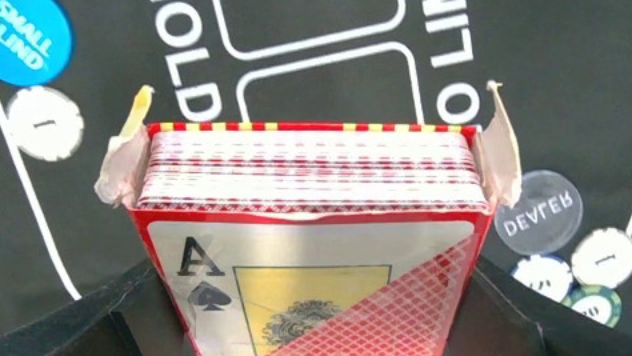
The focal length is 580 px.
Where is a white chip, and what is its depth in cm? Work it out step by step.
Position in the image: (606, 256)
Edge pixels: (582, 283), (629, 236)
Apparent size = √((629 − 582)² + (283 − 236)²) = 66 px
Actual size ≈ 3.9 cm
Depth = focal length × actual size / apparent size = 580 × 3.9 / 66 = 34.3 cm
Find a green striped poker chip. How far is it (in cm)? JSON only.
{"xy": [594, 300], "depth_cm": 34.9}
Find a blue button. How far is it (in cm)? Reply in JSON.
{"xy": [20, 34], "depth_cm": 28.7}
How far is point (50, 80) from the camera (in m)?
0.298
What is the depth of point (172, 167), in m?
0.105
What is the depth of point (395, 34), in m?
0.298
